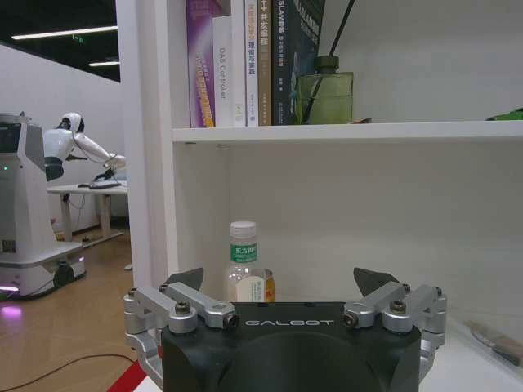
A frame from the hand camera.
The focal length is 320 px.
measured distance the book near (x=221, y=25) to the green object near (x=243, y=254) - 14 inches
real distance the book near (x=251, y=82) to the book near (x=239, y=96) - 1 inch
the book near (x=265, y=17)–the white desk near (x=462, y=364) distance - 23 inches
